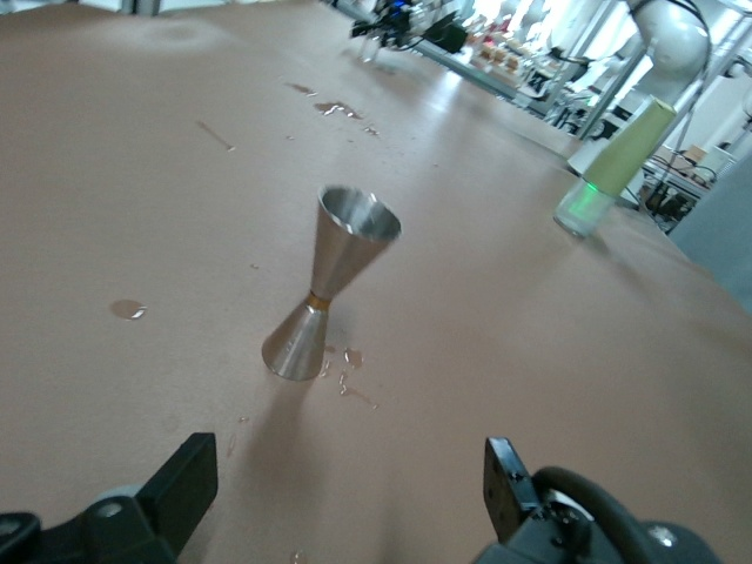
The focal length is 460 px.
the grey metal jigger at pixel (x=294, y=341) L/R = left
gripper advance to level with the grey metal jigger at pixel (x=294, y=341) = 4.8 inches
